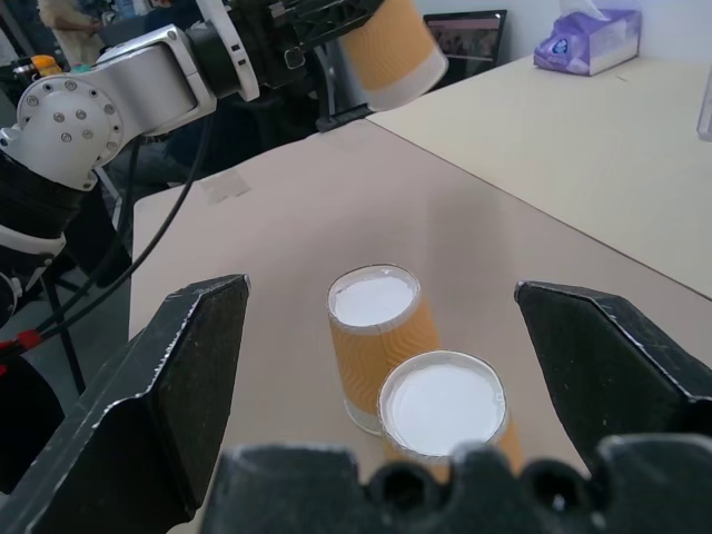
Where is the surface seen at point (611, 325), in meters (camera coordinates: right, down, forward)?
(0.042, 0.010, 0.070)

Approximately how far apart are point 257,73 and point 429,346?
20.8cm

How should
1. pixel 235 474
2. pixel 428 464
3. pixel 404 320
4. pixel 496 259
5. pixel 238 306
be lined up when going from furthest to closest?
pixel 496 259, pixel 404 320, pixel 428 464, pixel 238 306, pixel 235 474

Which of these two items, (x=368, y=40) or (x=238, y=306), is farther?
(x=368, y=40)

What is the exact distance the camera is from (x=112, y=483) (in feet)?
0.185

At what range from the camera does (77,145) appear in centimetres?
26.8

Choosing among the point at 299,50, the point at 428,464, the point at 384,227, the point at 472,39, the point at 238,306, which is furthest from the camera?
the point at 472,39

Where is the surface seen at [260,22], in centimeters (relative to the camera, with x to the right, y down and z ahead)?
(-5.7, -15.4, 27.8)

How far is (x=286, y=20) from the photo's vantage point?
0.913ft

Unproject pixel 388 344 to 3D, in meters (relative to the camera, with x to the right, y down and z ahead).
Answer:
(0.020, 0.041, 0.227)

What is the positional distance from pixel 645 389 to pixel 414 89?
30.6cm

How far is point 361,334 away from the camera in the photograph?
0.748 feet

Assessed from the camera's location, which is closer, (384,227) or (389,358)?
(389,358)

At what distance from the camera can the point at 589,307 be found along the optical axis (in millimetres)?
75

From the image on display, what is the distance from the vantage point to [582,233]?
37.3 centimetres

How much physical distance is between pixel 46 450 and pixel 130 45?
289mm

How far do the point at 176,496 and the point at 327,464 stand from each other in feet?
0.107

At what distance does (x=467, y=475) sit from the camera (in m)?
0.048

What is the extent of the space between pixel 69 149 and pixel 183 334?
26.2cm

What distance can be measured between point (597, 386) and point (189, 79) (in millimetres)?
285

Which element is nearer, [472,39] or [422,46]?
[422,46]

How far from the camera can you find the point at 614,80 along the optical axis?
0.631 m

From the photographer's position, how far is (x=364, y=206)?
500 mm
